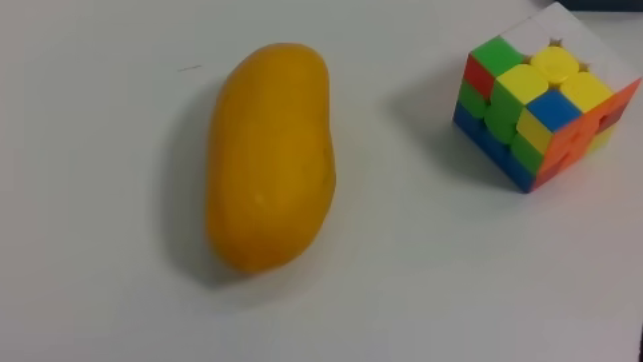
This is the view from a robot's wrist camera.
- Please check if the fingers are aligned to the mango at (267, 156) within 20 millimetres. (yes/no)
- No.
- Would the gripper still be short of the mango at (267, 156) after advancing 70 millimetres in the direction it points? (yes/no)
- Yes.
